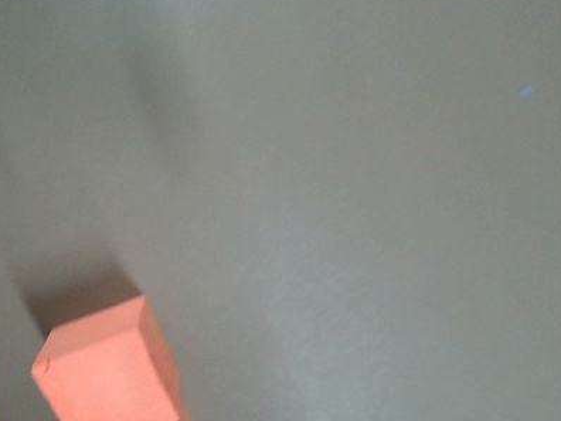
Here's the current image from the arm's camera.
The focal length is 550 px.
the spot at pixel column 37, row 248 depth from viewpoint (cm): 32.0
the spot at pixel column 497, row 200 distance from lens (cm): 36.8
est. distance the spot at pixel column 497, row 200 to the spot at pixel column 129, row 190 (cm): 23.4
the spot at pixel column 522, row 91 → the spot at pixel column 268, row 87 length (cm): 15.9
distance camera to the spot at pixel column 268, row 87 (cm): 33.0
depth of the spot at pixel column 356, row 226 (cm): 35.4
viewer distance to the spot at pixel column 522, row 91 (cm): 35.8
